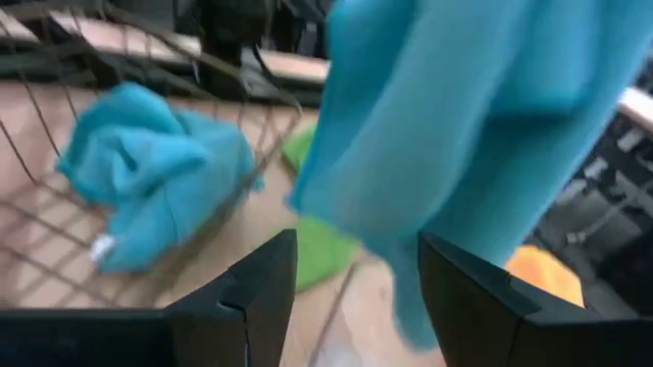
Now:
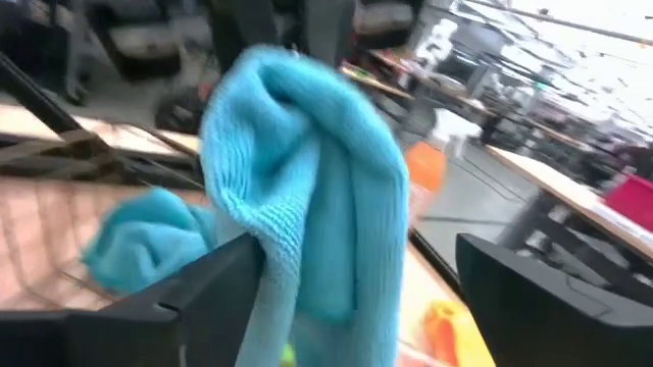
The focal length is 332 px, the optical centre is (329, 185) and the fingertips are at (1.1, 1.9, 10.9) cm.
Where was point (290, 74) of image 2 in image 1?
out of view
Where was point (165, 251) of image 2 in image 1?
[140, 157]
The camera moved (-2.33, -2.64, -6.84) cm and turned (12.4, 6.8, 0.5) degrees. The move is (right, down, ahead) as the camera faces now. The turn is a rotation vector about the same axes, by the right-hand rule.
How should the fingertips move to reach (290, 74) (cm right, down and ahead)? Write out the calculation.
In image 1: out of view, so can't triangulate
Depth by eye ~ 10.9 cm
Right of the camera = (x - centre x) * depth / focal length = (290 - 329) * 10.9 / 332 = -1.3 cm
Down from the camera = (y - centre y) * depth / focal length = (74 - 185) * 10.9 / 332 = -3.6 cm
From the fingertips = (right, down, depth) - fingertips = (-1.3, -3.6, 10.9) - (1.1, 1.9, 10.9) = (-2.4, -5.5, 0.0) cm
Between the fingers? no
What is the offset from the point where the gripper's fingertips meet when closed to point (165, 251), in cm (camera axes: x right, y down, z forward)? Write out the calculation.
In image 1: (140, 157)
Lens distortion: small
Without the rotation = (140, 157) rotated by (-12.4, -6.8, -0.5) degrees = (82, 232)
Disparity in x = 82 - 165 = -83 px
Pixels from centre = 82 - 329 = -247 px
Depth = (focal length * move right - pixels from centre * move ahead) / disparity = (332 * (-2.33) - (-247) * (-6.84)) / (-83) = (-773.56 - 1689.48) / (-83) = -2463.04 / (-83) = 29.7 cm
Right of the camera = (x - centre x) * depth / focal length = (165 - 329) * 29.7 / 332 = -14.7 cm
Down from the camera = (y - centre y) * depth / focal length = (251 - 185) * 29.7 / 332 = 5.9 cm
From the fingertips = (right, down, depth) - fingertips = (-14.7, 5.9, 29.7) - (1.1, 1.9, 10.9) = (-15.8, 4.0, 18.8) cm
Between the fingers? no
